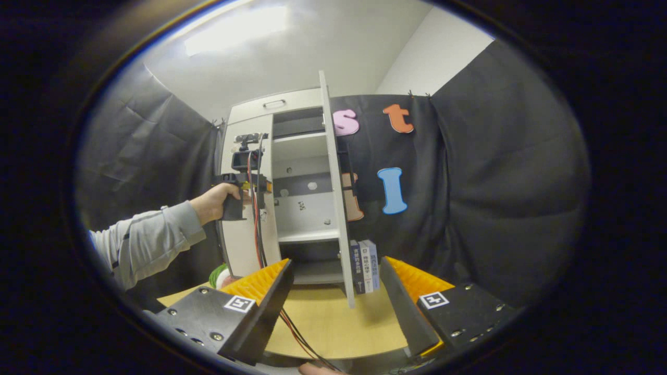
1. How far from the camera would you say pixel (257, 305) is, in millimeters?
About 65 mm.
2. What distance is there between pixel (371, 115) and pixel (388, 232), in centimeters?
About 84.7 cm.
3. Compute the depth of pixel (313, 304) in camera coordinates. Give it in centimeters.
About 51.6 cm.
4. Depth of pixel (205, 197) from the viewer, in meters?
About 0.278 m.
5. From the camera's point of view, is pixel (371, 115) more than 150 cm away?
Nope.
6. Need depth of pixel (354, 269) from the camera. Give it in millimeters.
About 601 mm.
